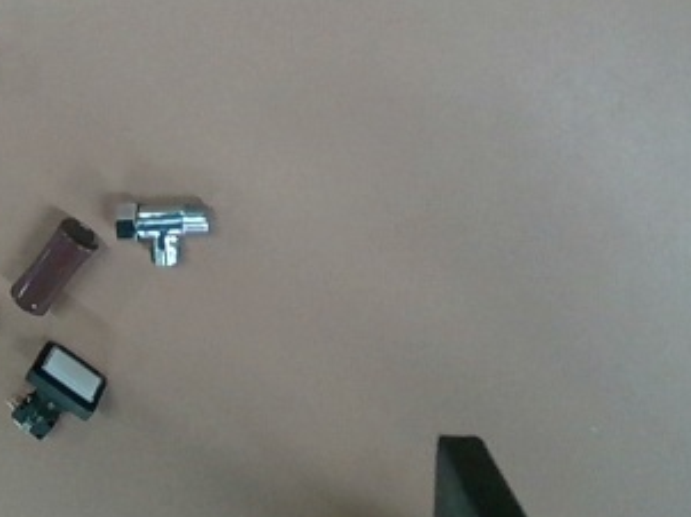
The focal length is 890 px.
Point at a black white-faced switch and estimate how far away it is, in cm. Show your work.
Location: (67, 385)
Opposite edges: (27, 377), (88, 418)
Size in the image = sqrt((88 - 27)^2 + (418 - 377)^2) = 73 px
True size ≈ 4.8 cm
Depth = focal length * true size / size in the image = 890 * 4.8 / 73 = 58.5 cm
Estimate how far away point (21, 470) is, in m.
0.635
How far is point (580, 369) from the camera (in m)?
0.589
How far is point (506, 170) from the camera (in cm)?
55.6
